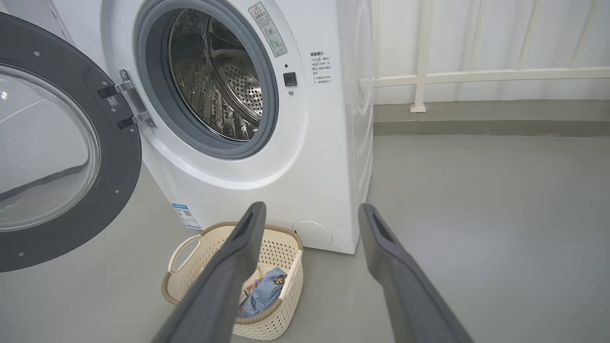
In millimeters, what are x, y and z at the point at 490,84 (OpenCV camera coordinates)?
(834, -390, 1023)

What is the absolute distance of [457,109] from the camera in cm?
104.7

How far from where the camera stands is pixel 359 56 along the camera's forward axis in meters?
0.466

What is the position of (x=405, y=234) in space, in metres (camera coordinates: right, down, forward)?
(0.272, 0.167, 0.624)

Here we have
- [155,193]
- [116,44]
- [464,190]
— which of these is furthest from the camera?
[155,193]

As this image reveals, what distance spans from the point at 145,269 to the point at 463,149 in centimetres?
117.1

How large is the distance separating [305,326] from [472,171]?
726 mm

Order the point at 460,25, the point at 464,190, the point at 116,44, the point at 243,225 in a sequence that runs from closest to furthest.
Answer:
the point at 243,225 < the point at 116,44 < the point at 464,190 < the point at 460,25

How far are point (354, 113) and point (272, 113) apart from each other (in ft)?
0.494

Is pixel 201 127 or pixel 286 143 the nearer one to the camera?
pixel 286 143

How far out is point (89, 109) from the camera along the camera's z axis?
453mm

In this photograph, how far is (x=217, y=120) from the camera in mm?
618

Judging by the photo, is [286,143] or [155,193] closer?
[286,143]

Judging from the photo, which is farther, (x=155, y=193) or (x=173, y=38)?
(x=155, y=193)

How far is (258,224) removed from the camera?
8.7cm

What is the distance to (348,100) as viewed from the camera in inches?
15.29

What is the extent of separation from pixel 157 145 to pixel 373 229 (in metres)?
0.643

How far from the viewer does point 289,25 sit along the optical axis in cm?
33.2

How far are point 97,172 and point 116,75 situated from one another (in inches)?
8.37

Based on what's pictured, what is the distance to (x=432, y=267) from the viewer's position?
0.535m

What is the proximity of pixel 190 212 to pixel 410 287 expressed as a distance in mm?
758

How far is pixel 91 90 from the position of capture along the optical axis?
0.454m

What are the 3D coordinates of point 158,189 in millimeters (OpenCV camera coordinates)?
(-656, 82, 1062)
